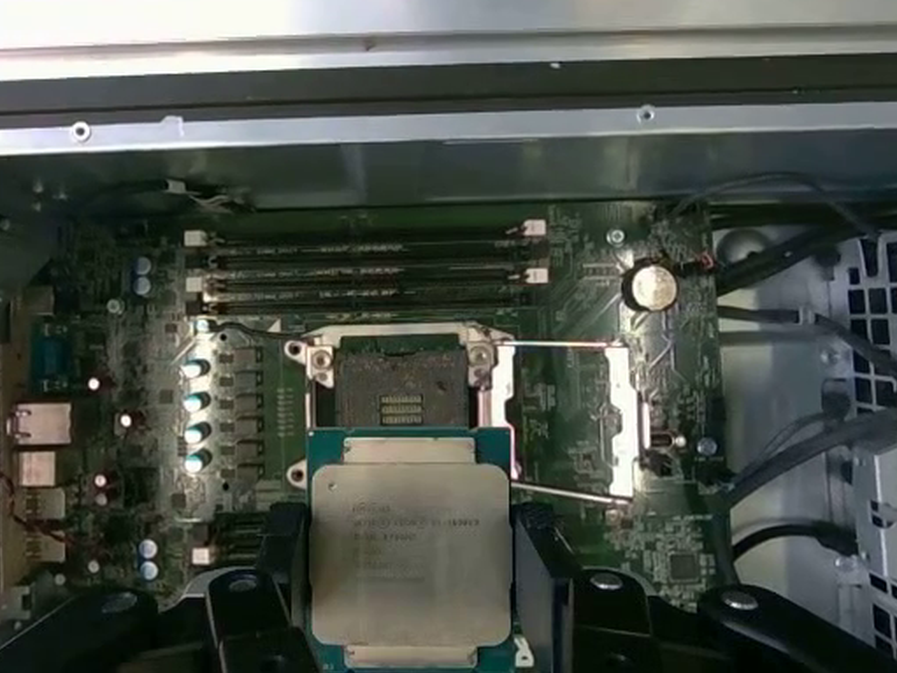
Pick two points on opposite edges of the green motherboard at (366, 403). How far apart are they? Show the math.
Real span ~ 29.9 cm
Edge pixels: (23, 402), (722, 405)
Span in the image = sqrt((722 - 23)**2 + (405 - 402)**2) = 699 px
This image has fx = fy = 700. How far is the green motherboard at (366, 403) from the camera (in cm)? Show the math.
Distance = focal length * real span / span in the image = 700 * 29.9 / 699 = 29.9 cm
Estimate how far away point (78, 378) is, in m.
0.313
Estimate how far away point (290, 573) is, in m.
0.121
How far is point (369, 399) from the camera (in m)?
0.308
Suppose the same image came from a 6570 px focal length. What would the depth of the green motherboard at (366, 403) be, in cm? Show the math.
Distance = focal length * real span / span in the image = 6570 * 29.9 / 699 = 281.0 cm
